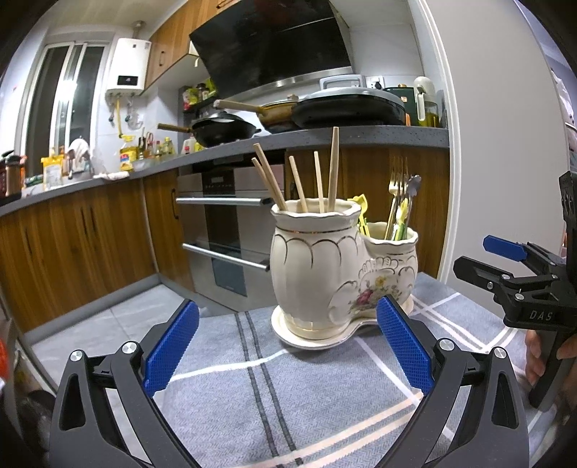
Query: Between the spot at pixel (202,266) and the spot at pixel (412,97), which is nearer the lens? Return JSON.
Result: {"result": "spot at pixel (412,97)"}
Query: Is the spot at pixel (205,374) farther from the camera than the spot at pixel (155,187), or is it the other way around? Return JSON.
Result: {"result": "spot at pixel (155,187)"}
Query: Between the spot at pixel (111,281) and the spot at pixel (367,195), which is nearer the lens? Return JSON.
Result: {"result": "spot at pixel (367,195)"}
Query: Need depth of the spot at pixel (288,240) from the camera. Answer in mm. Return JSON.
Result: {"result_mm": 191}
